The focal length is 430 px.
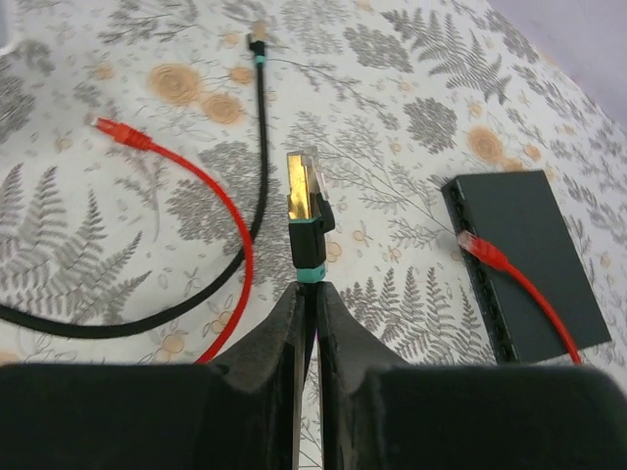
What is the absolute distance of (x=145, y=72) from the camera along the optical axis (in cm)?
32.6

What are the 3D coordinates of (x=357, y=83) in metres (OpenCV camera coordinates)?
(0.040, -0.138, 0.388)

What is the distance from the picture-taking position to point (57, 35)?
1.031 ft

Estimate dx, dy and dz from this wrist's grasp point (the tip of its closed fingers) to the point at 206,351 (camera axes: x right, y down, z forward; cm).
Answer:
(-6.7, 5.4, 11.8)

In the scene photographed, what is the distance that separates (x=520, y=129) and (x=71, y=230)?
0.42 metres

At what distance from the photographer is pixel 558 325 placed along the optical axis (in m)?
0.33

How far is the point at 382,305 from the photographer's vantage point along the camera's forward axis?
1.047ft

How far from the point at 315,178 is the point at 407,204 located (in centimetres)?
23.3

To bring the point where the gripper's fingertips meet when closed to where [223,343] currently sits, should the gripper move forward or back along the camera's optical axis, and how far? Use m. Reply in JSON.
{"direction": "forward", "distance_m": 0.125}

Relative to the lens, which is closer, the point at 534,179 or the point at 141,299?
the point at 141,299

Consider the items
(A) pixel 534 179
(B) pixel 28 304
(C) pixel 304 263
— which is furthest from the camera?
(A) pixel 534 179

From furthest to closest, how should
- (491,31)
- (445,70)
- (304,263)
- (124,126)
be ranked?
(491,31)
(445,70)
(124,126)
(304,263)

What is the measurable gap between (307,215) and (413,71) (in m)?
0.34

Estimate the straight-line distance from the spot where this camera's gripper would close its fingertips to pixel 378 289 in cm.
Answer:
18.2

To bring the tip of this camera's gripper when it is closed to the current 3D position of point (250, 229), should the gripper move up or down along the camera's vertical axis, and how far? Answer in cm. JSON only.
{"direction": "up", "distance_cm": 2.4}

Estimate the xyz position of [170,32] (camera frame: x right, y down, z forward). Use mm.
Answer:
(-117, -165, 346)

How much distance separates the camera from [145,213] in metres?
0.29

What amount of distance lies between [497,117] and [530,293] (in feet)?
0.64

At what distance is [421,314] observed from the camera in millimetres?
327

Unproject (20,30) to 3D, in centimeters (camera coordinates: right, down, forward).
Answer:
(-21.4, -14.9, 30.6)

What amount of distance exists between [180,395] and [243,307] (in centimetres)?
25.6

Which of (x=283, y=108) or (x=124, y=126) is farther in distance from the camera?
(x=283, y=108)

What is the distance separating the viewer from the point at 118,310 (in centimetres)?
26.2

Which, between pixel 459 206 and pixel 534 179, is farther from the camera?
pixel 534 179

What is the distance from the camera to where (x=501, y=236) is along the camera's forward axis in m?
0.34

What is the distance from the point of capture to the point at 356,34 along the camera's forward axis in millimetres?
410

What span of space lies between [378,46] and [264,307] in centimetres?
28.2
